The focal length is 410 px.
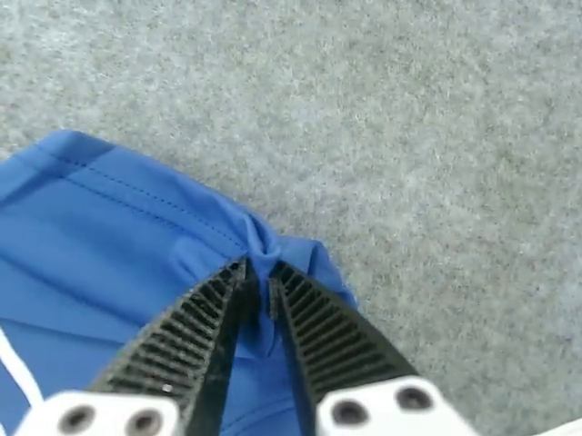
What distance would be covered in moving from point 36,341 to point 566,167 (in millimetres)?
219

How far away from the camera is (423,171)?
0.173 m

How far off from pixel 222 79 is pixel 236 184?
4.6 centimetres

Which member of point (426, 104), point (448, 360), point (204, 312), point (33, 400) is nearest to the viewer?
point (204, 312)

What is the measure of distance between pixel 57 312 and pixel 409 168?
0.143 m

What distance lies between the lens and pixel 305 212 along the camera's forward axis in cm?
16.4

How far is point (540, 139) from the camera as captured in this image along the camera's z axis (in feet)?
0.596

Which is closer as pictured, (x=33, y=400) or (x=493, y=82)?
(x=33, y=400)

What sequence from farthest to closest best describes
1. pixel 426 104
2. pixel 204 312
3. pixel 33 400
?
pixel 426 104
pixel 33 400
pixel 204 312

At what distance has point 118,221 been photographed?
14.7 cm

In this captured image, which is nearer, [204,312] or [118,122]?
[204,312]

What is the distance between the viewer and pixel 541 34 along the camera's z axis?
0.633 feet

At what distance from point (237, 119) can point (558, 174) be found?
14.0cm

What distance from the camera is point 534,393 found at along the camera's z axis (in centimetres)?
15.8

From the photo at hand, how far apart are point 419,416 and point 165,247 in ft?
0.336

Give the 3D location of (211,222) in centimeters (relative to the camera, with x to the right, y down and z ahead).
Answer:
(-2.6, 0.4, 14.6)

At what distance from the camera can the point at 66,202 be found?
5.79 inches

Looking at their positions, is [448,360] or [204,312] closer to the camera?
[204,312]

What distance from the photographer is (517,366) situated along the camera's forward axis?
6.29 inches

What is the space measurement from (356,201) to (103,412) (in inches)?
4.69

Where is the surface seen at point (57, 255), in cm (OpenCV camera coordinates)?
(-7.9, 1.5, 14.4)

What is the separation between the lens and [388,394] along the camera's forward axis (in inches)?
3.00

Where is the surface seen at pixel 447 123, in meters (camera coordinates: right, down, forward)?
(0.070, -0.039, 0.179)
